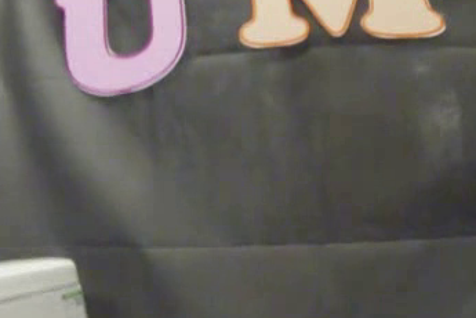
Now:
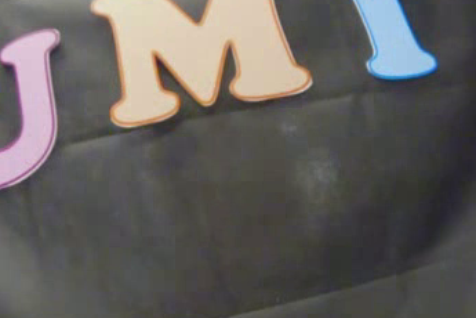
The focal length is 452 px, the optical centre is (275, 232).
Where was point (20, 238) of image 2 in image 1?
[137, 141]
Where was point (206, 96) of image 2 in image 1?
[336, 26]
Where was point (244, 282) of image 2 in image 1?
[346, 214]
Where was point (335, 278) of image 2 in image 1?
[435, 226]
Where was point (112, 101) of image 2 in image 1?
[242, 21]
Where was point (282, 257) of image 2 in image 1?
[387, 196]
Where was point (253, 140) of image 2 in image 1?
[379, 75]
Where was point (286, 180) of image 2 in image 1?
[406, 121]
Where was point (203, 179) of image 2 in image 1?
[325, 108]
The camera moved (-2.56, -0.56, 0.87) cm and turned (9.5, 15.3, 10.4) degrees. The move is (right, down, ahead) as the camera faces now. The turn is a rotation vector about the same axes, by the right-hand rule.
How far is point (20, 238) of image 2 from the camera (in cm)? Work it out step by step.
Same point in image 1: (137, 141)
Lens distortion: too large to triangulate
Depth by eye ≈ 64.0 cm
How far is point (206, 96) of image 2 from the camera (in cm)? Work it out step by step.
Same point in image 1: (336, 26)
Lens distortion: too large to triangulate
Depth by eye ≈ 68.1 cm
